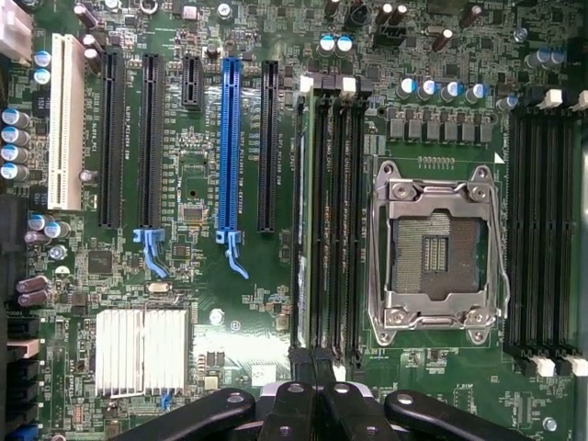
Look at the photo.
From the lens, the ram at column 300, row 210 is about 0.19 metres away.
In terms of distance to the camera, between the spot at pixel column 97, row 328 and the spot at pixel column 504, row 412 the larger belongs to the spot at pixel column 504, row 412.
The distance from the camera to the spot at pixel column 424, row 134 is 0.20 metres.
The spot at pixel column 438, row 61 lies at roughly 0.21 metres from the camera.
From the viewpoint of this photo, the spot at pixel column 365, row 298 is 0.20 metres away.
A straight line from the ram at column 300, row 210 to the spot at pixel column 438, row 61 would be 0.12 metres long.
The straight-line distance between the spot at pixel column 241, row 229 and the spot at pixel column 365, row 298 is 0.08 metres.
